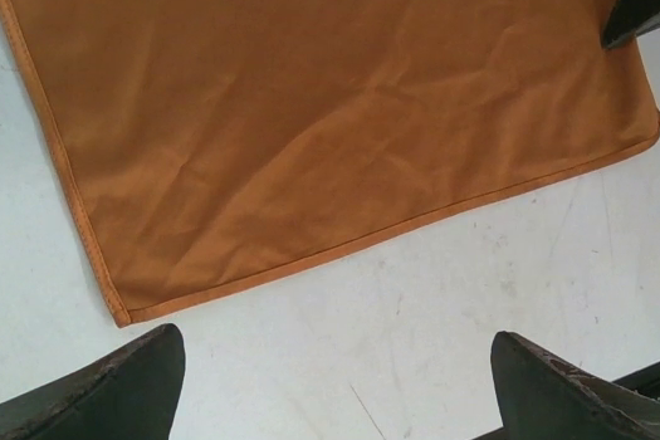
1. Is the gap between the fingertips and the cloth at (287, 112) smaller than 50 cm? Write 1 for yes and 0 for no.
1
